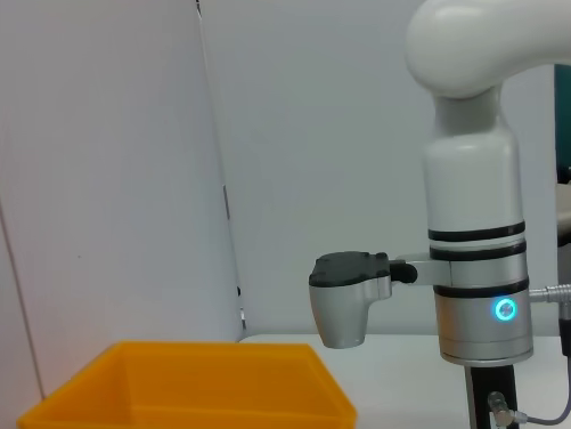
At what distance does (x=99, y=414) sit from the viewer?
574 mm

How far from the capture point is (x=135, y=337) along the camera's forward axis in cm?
66.9

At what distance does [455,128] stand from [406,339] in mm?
467

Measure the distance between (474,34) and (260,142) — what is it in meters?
0.495

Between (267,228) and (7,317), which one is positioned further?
(267,228)

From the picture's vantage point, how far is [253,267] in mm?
920

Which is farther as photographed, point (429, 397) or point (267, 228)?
point (267, 228)

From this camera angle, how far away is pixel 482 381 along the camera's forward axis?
0.456 metres

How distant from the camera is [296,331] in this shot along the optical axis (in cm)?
92.8

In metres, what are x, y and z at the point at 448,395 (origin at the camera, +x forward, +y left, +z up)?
(0.700, -0.166, -0.184)

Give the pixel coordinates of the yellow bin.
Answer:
[188,428]

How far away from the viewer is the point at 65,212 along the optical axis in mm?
568

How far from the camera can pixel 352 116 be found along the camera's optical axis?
820 millimetres

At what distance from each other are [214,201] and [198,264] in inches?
3.67

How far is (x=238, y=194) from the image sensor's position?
893mm

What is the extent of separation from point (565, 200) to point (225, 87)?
35.23 inches

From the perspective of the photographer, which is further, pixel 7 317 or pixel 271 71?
pixel 271 71

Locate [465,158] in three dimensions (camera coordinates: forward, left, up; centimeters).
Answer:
(42.5, -11.0, 3.5)
